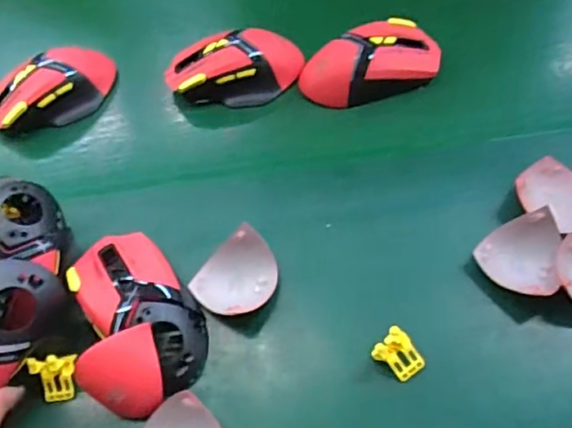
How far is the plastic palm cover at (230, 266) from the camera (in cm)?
40.0
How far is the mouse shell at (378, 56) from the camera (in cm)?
50.8
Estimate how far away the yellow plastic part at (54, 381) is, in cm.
37.5
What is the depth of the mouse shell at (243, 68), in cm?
51.7
